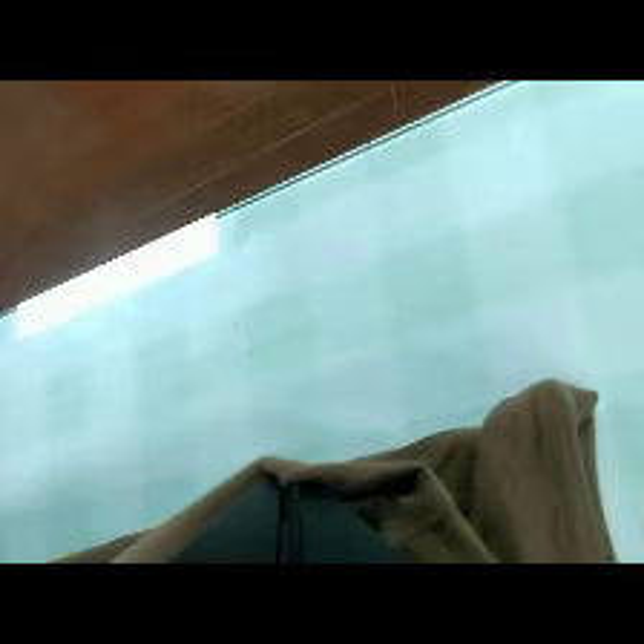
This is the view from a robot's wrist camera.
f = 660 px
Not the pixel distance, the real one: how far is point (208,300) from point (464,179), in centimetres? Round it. Around 14 cm.
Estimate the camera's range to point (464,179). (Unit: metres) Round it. 0.29 m from the camera.
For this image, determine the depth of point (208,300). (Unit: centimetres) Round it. I'd estimate 36 cm.
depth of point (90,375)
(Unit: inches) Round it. 16 in, roughly.
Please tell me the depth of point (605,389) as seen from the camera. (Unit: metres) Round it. Its depth is about 0.25 m.
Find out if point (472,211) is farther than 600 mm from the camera No.
